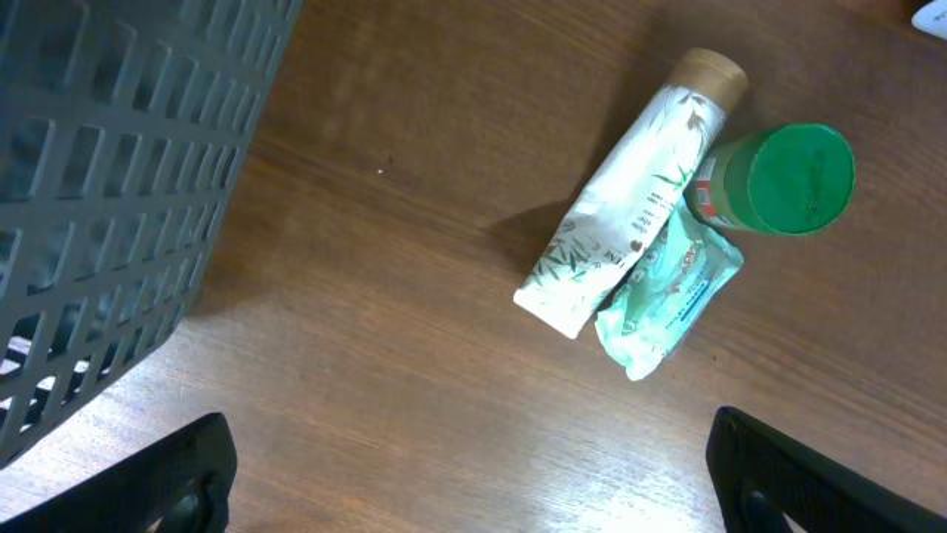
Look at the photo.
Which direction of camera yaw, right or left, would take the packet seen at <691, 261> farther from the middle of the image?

left

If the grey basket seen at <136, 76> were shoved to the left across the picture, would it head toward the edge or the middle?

the edge

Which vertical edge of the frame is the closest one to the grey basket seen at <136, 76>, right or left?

left

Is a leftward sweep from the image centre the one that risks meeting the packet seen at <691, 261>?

no

